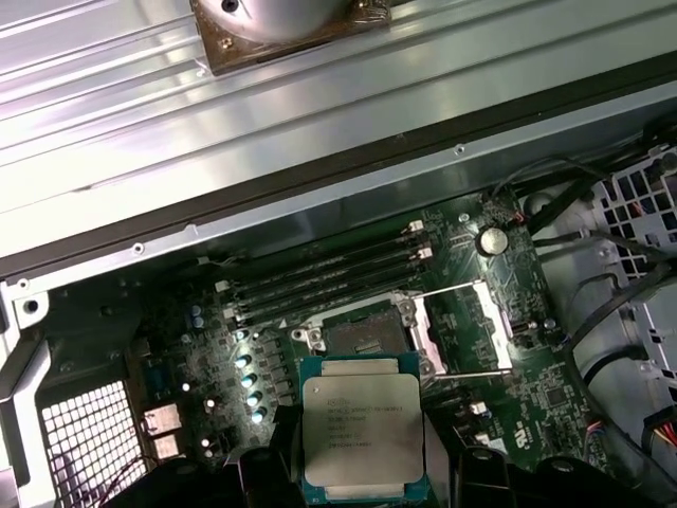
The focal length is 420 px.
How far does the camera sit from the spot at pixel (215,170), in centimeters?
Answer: 34.9
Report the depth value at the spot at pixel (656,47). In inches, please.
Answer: 13.4
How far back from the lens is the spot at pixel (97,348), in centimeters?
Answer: 23.1
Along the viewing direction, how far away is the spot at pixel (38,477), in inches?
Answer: 7.0
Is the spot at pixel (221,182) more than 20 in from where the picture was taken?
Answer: no
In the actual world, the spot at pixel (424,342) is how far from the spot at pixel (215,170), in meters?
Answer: 0.218
